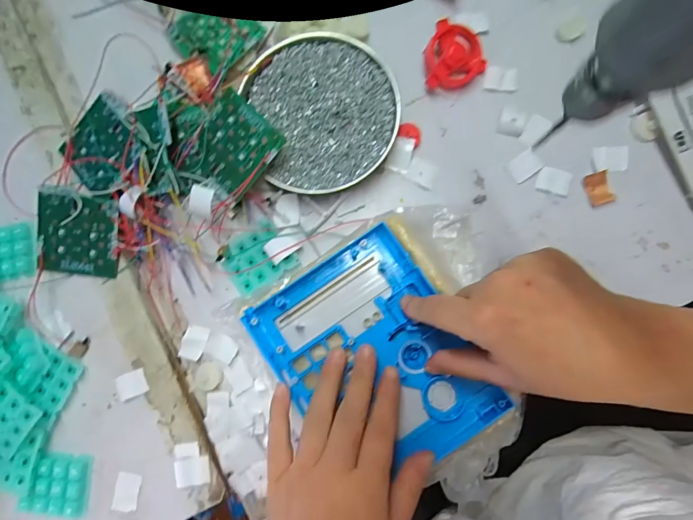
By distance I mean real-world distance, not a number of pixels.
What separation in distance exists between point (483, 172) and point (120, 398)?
1.197ft

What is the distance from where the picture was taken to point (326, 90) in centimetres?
31.8

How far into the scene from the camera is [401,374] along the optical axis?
0.896ft

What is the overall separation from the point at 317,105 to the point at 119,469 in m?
0.35

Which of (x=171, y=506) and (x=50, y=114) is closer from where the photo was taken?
(x=171, y=506)

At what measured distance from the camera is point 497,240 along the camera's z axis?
30.9 centimetres

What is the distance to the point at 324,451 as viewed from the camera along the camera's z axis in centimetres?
23.4

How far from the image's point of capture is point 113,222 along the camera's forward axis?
0.31m

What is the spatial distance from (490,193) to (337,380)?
201 millimetres

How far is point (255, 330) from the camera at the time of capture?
0.28 meters

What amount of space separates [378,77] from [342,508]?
31.6cm

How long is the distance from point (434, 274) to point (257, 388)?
0.18 m

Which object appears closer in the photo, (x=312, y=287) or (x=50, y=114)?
(x=312, y=287)

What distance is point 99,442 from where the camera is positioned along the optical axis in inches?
12.17

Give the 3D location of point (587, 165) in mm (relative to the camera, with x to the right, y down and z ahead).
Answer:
(205, -80, 309)

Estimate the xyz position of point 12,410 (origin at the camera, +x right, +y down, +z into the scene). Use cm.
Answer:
(-26.7, 12.0, 29.1)

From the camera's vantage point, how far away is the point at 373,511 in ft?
0.71

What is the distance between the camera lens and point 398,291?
283 millimetres

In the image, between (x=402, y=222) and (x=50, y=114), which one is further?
(x=50, y=114)

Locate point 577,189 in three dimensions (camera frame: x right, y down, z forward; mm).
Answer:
(196, -60, 309)

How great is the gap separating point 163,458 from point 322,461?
0.16 metres
